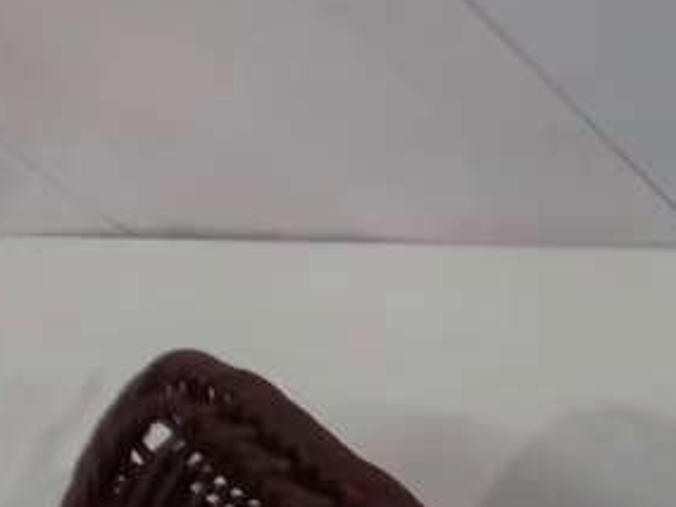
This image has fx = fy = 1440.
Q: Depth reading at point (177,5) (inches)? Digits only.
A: 18.3
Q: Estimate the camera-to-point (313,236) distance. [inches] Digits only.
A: 24.1
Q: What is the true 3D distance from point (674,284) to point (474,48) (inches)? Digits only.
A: 4.3
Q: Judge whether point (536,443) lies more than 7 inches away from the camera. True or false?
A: true
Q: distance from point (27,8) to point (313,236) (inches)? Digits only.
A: 6.0
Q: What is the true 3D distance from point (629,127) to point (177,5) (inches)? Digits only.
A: 6.0
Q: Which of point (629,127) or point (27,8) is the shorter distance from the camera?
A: point (629,127)
